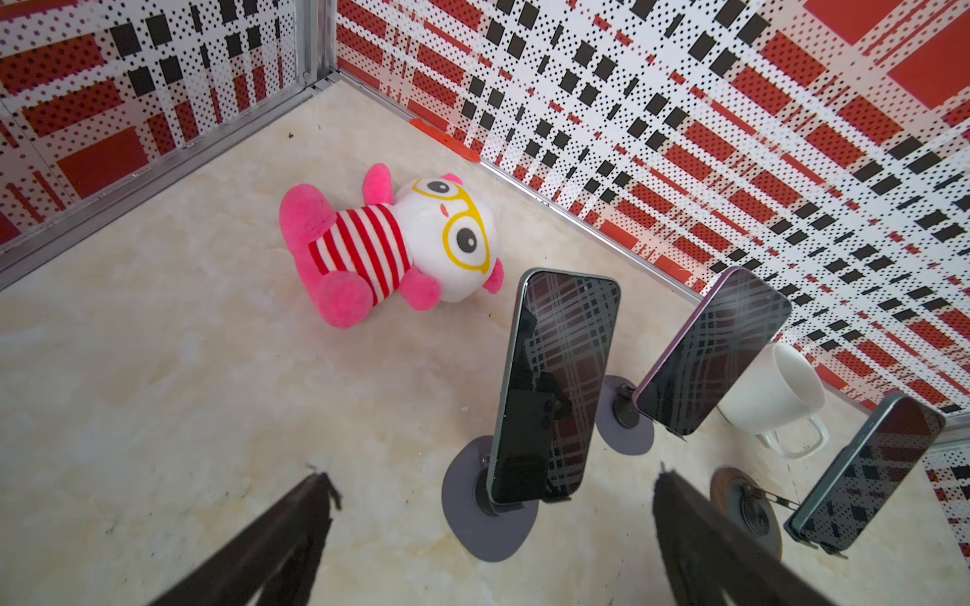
Q1. An arrow drawn on the photo from the plush toy to the white mug points which way horizontally, left or right?
A1. Right.

Q2. If the camera image were flipped horizontally, on which side of the white mug would the plush toy appear, right or left?
A2. Right.

